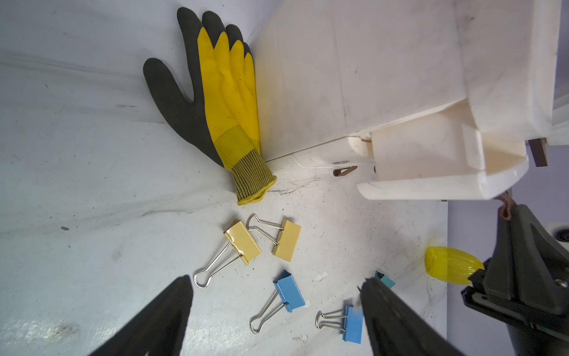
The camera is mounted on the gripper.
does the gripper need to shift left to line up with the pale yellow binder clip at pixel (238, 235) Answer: yes
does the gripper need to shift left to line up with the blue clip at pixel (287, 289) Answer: no
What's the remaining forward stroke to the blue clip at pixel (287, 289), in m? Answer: The blue clip at pixel (287, 289) is 0.127 m ahead.
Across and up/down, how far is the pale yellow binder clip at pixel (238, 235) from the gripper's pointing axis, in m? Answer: To center the pale yellow binder clip at pixel (238, 235) on the tool axis, the gripper moves 0.053 m left and 0.089 m down.
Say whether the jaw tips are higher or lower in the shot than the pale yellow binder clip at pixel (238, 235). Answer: In the shot, the jaw tips appear lower than the pale yellow binder clip at pixel (238, 235).
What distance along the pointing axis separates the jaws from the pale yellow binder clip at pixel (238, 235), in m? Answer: The pale yellow binder clip at pixel (238, 235): 0.131 m.
